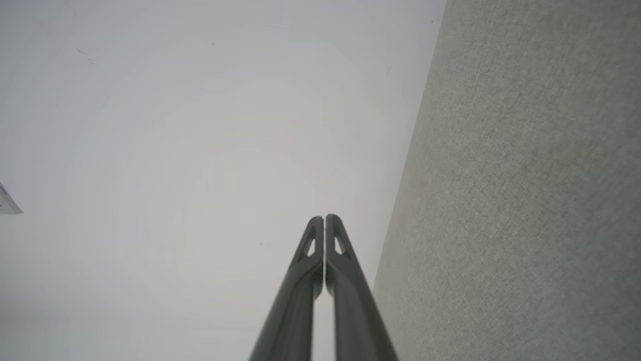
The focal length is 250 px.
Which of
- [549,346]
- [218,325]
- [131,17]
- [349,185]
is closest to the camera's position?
[549,346]

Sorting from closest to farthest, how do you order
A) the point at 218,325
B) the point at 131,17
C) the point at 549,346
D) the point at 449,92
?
1. the point at 549,346
2. the point at 449,92
3. the point at 131,17
4. the point at 218,325

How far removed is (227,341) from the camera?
87.3 cm

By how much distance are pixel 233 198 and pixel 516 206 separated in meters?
0.592

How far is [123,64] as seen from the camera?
1.515ft

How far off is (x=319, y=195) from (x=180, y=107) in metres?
0.375

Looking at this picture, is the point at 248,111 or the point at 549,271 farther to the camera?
the point at 248,111

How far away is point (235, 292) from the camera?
0.804 m

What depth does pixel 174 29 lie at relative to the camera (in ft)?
1.453

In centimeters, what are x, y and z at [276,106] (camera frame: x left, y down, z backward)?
(9.8, -15.9, -54.5)

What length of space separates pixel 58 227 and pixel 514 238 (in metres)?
0.923

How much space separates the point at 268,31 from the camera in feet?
1.578

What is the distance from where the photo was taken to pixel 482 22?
21.4 cm

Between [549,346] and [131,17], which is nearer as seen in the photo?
[549,346]

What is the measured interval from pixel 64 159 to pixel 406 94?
77.8 cm

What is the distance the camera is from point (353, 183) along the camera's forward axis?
634 millimetres

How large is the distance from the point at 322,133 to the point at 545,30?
0.454 m

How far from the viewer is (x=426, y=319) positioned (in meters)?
0.289

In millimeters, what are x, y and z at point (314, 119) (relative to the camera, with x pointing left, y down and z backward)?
(16, -136, -566)

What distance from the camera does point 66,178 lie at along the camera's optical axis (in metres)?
0.554

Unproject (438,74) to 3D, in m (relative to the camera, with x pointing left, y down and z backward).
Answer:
(-0.143, -0.127, -0.301)

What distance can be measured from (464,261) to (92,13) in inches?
26.74

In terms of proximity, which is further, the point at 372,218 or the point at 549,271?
the point at 372,218
